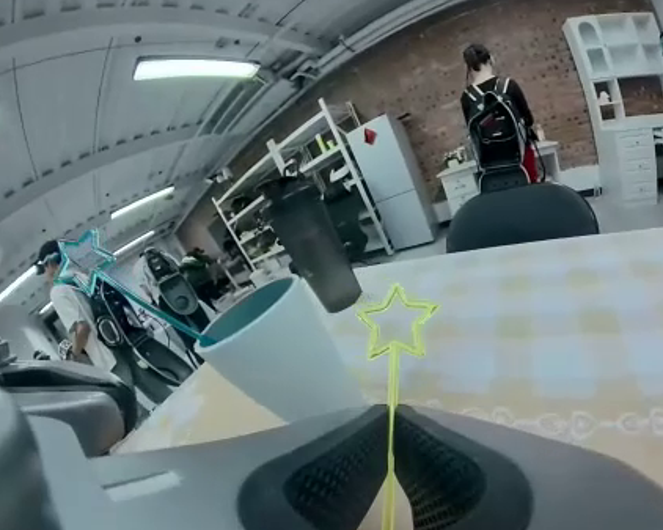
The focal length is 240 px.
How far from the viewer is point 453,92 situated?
84.05 inches

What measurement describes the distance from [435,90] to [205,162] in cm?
441.4

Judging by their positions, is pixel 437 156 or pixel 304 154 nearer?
pixel 437 156

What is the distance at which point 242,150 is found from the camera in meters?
4.270

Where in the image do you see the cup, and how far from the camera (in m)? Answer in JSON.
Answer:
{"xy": [275, 342], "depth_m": 0.129}

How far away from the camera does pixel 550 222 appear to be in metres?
0.441

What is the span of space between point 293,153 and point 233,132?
1006 millimetres

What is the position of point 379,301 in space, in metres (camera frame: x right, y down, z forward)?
(0.068, 0.052, 0.336)

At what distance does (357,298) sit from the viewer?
37.8cm

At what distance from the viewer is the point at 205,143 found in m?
3.921

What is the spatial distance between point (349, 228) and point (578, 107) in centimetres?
283.0

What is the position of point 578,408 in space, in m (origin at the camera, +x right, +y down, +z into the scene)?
(0.147, 0.088, 0.079)

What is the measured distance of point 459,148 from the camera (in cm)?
237.9

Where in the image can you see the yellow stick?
(390,477)

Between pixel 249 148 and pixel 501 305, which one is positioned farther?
pixel 249 148

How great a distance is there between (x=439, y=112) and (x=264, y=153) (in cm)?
289.3

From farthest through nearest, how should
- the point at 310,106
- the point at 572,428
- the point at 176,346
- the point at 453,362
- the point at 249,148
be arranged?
the point at 249,148, the point at 310,106, the point at 176,346, the point at 453,362, the point at 572,428

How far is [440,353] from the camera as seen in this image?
193mm

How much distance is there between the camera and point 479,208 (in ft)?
1.956
